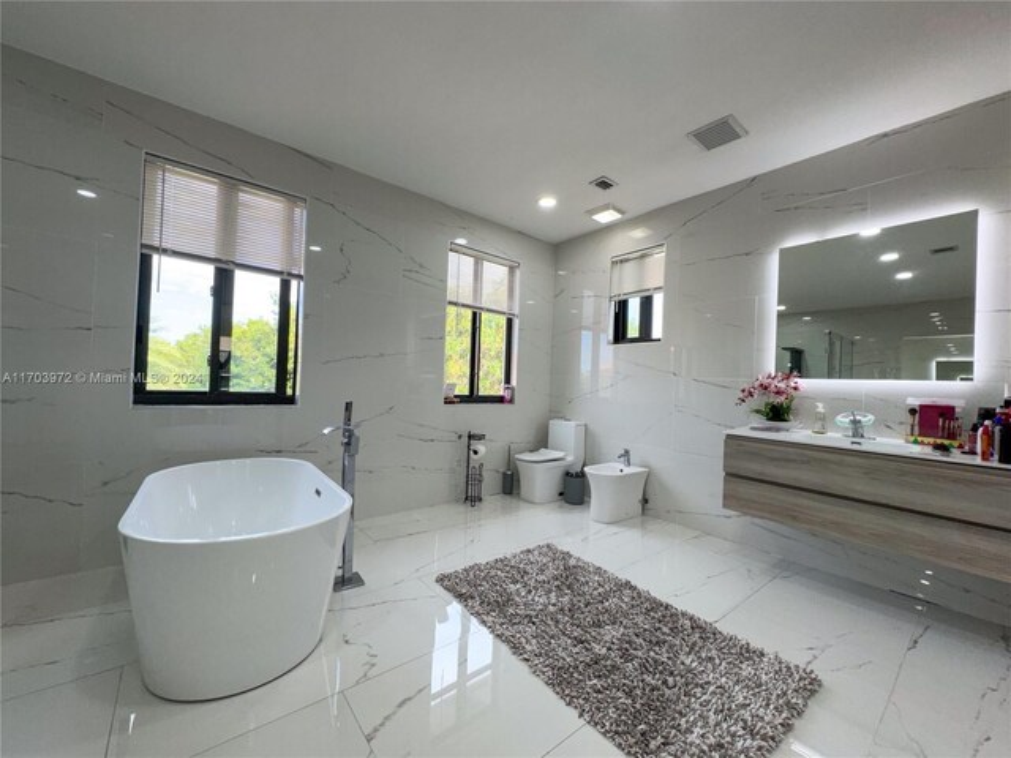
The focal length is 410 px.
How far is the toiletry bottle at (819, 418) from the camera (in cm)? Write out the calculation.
Opposite edges: (822, 403), (819, 433)
Actual span ≈ 19.3 cm
Span in the image = √((822 - 819)² + (433 - 403)²) = 30 px
Depth = focal length · actual span / span in the image = 410 · 19.3 / 30 = 263.8 cm
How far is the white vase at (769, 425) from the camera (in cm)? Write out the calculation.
Opposite edges: (749, 423), (794, 427)
Actual span ≈ 29.0 cm
Span in the image = √((794 - 749)² + (427 - 423)²) = 45 px
Depth = focal length · actual span / span in the image = 410 · 29.0 / 45 = 264.2 cm
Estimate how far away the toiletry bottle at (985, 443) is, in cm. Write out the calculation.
Opposite edges: (985, 420), (983, 461)
Actual span ≈ 18.3 cm
Span in the image = √((985 - 983)² + (461 - 420)²) = 41 px
Depth = focal length · actual span / span in the image = 410 · 18.3 / 41 = 183.0 cm
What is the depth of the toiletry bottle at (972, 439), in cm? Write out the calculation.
Opposite edges: (974, 423), (969, 454)
Actual span ≈ 15.5 cm
Span in the image = √((974 - 969)² + (454 - 423)²) = 31 px
Depth = focal length · actual span / span in the image = 410 · 15.5 / 31 = 205.0 cm
